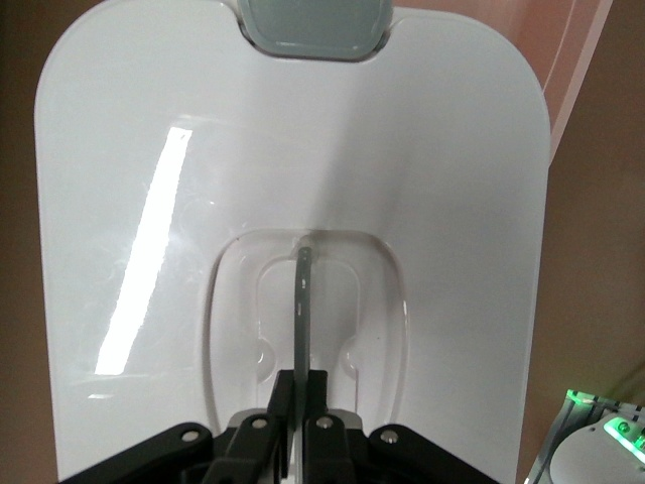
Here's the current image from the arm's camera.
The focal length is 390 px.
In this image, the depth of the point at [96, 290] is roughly 17.8 cm.
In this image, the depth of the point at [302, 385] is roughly 14.9 cm.
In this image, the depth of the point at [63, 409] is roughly 18.1 cm.
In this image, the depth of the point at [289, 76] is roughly 16.7 cm.
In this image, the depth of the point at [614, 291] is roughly 52.8 cm.
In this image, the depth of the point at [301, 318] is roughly 16.4 cm.
